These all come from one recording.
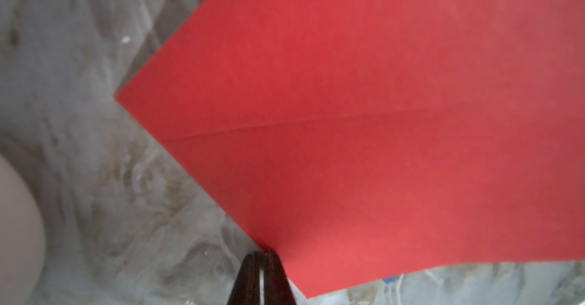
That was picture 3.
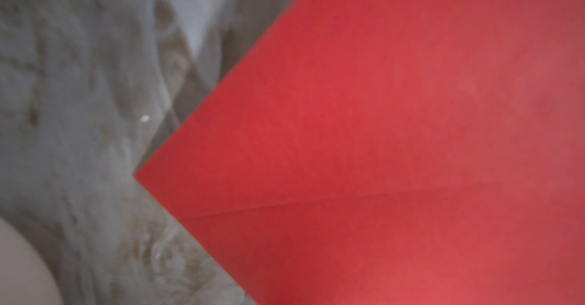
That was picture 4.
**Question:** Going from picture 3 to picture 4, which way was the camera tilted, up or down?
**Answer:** Up.

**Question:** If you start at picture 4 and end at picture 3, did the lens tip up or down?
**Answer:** Down.

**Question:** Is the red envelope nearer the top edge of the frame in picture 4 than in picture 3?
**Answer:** No.

